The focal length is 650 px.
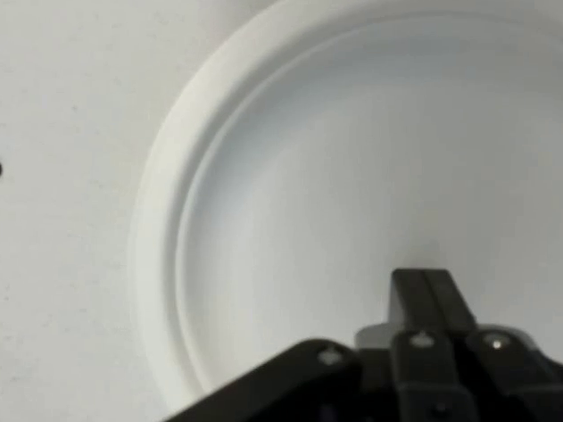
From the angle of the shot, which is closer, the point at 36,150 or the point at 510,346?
the point at 510,346

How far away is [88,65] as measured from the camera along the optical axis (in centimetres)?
17.7

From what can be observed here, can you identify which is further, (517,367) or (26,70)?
(26,70)

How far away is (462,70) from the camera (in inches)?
6.49

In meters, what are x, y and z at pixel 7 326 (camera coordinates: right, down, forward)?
(-0.076, 0.032, 0.183)

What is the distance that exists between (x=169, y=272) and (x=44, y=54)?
6.7cm

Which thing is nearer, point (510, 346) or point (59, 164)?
point (510, 346)

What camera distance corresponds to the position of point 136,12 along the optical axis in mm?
175

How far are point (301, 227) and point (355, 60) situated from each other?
1.77 inches

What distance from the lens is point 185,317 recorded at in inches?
6.89

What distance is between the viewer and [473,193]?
16.8 cm

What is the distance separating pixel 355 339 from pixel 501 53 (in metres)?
0.080

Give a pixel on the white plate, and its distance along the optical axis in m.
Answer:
[402, 146], 0.169 m

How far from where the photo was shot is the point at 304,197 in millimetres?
172

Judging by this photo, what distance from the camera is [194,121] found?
17.0cm

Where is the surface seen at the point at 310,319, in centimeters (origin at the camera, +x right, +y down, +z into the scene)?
(0.8, 2.9, 17.5)

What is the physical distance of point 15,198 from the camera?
0.593ft

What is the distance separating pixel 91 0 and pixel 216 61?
0.122 feet
